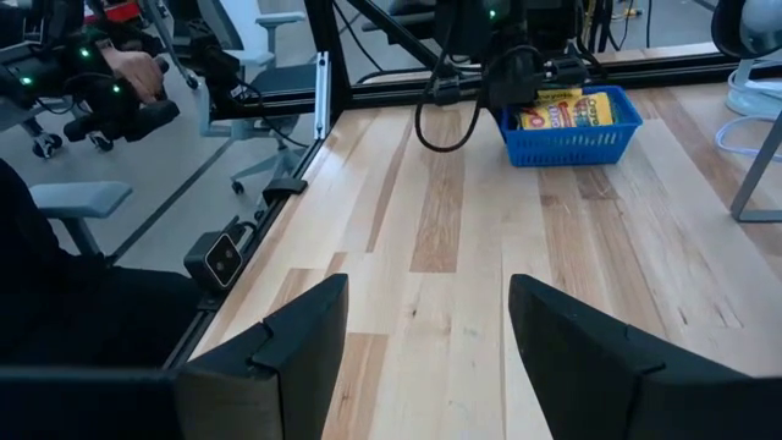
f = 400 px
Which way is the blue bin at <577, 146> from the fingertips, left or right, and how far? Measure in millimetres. Right by 210 millimetres
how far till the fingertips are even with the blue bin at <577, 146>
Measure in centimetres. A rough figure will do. 38 centimetres
